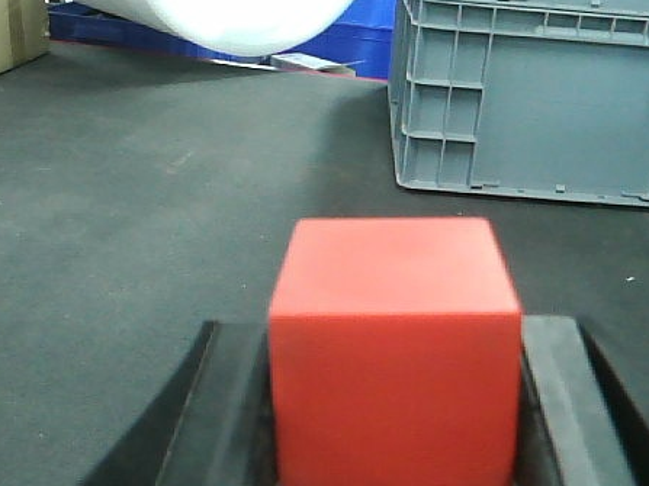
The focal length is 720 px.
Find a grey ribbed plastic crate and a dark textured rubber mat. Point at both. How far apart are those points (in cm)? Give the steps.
Grey ribbed plastic crate: pixel (591, 36), depth ≈ 82.9 cm
Dark textured rubber mat: pixel (98, 254), depth ≈ 66.6 cm
Offset in the image plane ≈ 55.3 cm
Depth offset = 82.9 − 66.6 = 16.3 cm
Distance = √(offset in the image plane² + depth offset²) = √(55.3² + 16.3²) = 57.7 cm
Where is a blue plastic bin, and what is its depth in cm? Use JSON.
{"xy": [378, 9], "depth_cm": 169.5}
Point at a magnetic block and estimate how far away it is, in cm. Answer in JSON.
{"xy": [394, 363], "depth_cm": 9.1}
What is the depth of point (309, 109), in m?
1.204
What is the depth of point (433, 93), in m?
0.854
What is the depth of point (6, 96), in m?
1.105
